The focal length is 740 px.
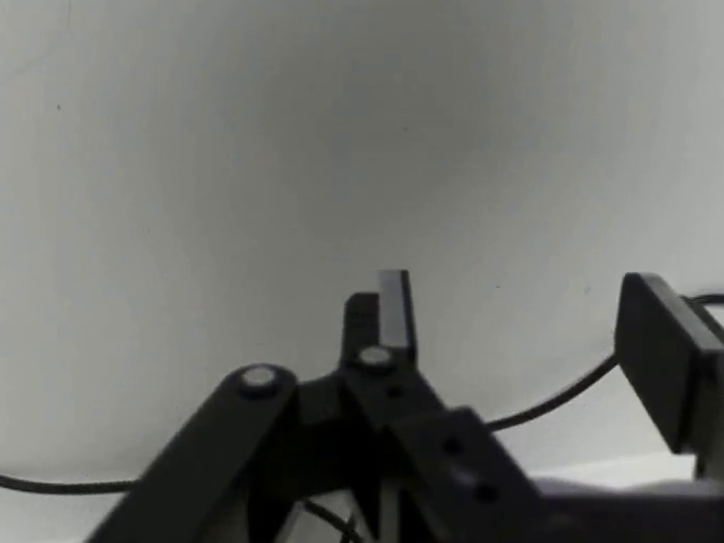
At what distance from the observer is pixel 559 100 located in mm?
376

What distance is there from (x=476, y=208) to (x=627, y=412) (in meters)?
0.231

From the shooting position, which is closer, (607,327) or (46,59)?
(46,59)

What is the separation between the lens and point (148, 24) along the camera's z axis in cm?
32.6

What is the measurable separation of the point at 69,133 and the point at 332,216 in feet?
0.457

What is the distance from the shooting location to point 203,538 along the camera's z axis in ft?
0.295

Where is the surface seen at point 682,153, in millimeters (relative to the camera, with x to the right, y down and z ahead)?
(179, -66, 405)

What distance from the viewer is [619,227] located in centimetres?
43.2

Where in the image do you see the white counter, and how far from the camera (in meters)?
(394,110), 0.368 meters

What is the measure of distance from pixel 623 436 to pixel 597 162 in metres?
0.250

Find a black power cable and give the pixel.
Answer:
(566, 396)

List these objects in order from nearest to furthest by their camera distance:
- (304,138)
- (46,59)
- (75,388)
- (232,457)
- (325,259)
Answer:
1. (232,457)
2. (46,59)
3. (304,138)
4. (325,259)
5. (75,388)

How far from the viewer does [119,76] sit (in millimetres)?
340

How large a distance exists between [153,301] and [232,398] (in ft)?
1.073

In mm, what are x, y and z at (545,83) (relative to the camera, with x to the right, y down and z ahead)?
(94, -96, 368)

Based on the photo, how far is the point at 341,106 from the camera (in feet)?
1.189

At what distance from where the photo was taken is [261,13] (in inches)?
12.96

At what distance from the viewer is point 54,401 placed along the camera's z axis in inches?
18.35

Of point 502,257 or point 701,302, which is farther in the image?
point 701,302
